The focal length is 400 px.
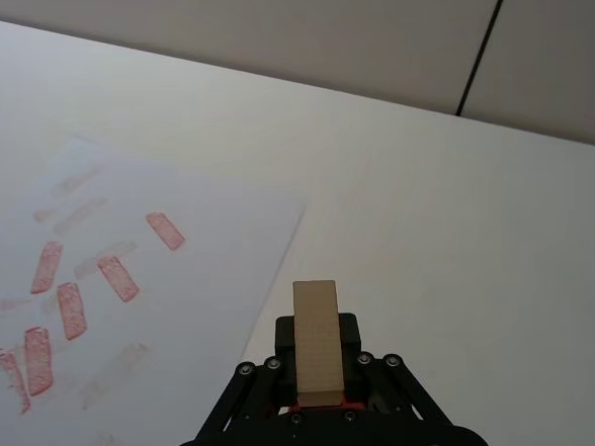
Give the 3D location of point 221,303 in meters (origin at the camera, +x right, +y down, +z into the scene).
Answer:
(-0.047, 0.051, 0.249)

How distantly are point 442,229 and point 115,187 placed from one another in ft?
0.797

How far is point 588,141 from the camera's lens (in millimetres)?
334

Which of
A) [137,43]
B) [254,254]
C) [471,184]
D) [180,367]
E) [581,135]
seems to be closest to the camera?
[180,367]

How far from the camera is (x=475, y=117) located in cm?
35.5

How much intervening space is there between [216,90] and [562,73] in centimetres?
29.1

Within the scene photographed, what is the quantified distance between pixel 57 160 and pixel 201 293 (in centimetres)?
17.4

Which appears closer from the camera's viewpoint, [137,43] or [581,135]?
[581,135]

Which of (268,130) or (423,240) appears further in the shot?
(268,130)

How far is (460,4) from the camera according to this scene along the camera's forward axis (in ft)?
0.977

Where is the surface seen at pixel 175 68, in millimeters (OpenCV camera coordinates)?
(-120, -153, 395)

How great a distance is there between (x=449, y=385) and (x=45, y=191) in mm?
309

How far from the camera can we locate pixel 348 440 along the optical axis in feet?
0.357

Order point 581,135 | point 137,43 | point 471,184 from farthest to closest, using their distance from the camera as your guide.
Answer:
point 137,43
point 581,135
point 471,184

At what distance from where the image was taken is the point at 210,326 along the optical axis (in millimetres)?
241

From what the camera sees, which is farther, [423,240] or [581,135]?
[581,135]

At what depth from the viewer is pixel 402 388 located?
13.8 cm

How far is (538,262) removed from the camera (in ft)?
0.858

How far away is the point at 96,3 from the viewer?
1.375ft

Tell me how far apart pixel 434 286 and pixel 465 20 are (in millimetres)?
209

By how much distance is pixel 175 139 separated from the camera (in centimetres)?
33.4

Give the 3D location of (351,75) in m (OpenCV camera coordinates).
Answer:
(0.051, -0.139, 0.372)

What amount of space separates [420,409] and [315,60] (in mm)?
328
